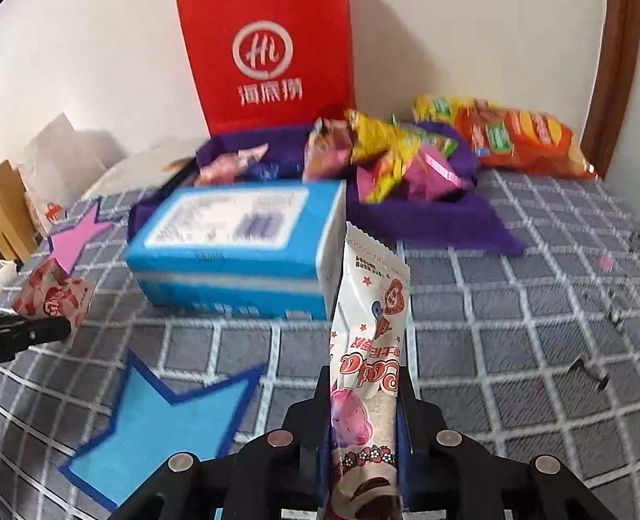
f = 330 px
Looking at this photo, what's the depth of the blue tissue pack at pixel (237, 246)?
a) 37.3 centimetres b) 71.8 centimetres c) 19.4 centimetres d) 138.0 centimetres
c
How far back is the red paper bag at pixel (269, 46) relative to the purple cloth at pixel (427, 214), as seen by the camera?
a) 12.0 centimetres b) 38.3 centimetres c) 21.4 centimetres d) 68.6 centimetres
a
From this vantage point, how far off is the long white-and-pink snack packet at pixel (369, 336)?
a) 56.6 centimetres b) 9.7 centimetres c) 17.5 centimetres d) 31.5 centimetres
b
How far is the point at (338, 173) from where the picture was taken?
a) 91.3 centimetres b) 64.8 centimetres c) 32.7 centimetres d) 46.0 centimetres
c
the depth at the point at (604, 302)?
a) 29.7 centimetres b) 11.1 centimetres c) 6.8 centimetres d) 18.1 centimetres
d
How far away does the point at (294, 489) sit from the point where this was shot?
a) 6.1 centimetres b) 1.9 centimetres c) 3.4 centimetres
a
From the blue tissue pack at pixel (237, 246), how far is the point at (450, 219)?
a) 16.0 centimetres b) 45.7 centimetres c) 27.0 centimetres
a
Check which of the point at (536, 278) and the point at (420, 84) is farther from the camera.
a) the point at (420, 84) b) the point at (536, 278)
a
